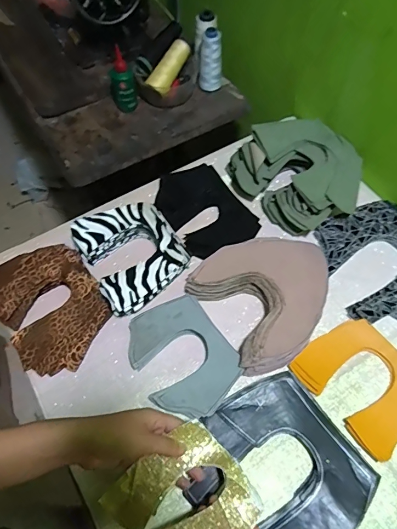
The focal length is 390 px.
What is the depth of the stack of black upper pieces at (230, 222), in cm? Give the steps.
Edge pixels: (177, 171), (231, 244)
Real size ≈ 14.7 cm
Apparent size = √((231 − 177)² + (244 − 171)²) = 91 px
Depth = focal length × real size ÷ apparent size = 390 × 14.7 ÷ 91 = 63.0 cm
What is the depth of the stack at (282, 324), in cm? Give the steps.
Edge pixels: (317, 246), (244, 375)
Real size ≈ 20.8 cm
Apparent size = √((317 − 244)² + (375 − 246)²) = 148 px
Depth = focal length × real size ÷ apparent size = 390 × 20.8 ÷ 148 = 54.8 cm
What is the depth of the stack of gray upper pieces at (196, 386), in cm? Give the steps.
Edge pixels: (140, 313), (215, 409)
Real size ≈ 16.1 cm
Apparent size = √((215 − 140)² + (409 − 313)²) = 122 px
Depth = focal length × real size ÷ apparent size = 390 × 16.1 ÷ 122 = 51.5 cm
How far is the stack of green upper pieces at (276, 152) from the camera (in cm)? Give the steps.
Edge pixels: (226, 170), (361, 170)
Real size ≈ 21.9 cm
Apparent size = 361 − 226 = 135 px
Depth = focal length × real size ÷ apparent size = 390 × 21.9 ÷ 135 = 63.3 cm
